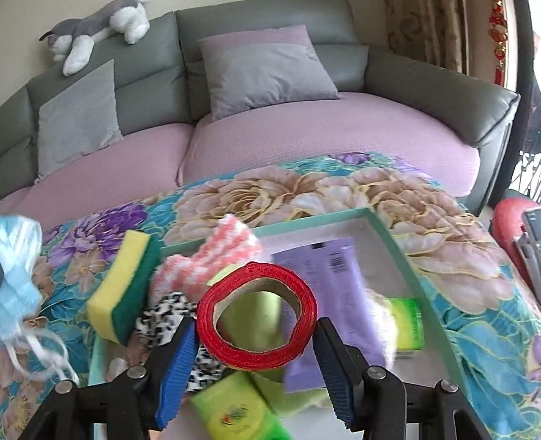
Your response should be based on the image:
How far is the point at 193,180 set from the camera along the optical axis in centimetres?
49.2

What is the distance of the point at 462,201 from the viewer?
0.63 meters

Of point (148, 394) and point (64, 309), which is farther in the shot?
point (64, 309)

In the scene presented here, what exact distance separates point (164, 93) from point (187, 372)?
100.5 centimetres

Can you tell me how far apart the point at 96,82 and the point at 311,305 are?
1.07m

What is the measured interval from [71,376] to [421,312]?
0.34 m

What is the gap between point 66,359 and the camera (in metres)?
0.19

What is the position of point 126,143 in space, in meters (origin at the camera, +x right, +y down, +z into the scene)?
(-0.445, -0.255, 0.706)

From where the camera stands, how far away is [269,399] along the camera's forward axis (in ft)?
0.47

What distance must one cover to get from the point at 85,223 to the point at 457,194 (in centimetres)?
89.8

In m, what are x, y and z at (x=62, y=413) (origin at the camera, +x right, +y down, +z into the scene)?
(-0.059, 0.053, 0.039)

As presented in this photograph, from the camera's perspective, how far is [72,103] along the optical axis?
699mm

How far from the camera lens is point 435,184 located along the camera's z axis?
13.99 inches

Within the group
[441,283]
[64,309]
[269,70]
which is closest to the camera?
[441,283]

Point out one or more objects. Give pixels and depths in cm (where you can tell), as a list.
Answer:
- green tissue pack (242,421): 13.1 cm
- pale green cloth (291,395)
- purple tube (333,277): 16.4 cm
- plush dog (101,27)
- grey sofa (439,78): 65.4 cm
- red tape roll (257,315): 16.2 cm

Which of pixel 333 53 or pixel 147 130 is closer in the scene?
pixel 147 130

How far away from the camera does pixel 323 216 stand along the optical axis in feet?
0.88

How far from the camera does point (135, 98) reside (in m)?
0.82
